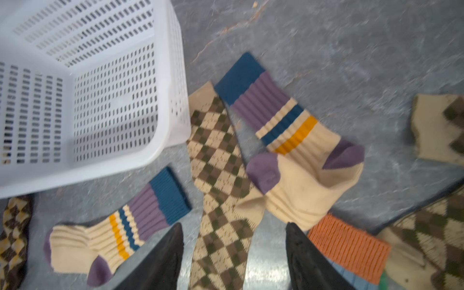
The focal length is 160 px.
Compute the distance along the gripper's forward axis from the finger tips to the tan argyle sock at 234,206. 0.094m
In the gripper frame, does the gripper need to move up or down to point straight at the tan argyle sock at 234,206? down
